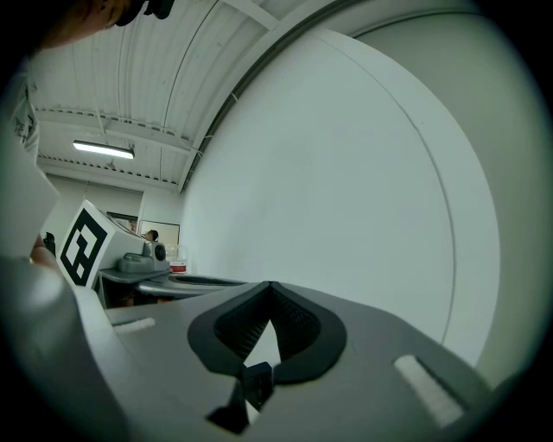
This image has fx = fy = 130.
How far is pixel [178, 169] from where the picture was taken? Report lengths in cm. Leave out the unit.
244.8

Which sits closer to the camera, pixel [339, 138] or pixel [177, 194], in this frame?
pixel [339, 138]

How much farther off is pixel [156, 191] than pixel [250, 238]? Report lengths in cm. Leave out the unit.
240.5

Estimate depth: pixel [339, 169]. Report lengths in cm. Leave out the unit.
26.7

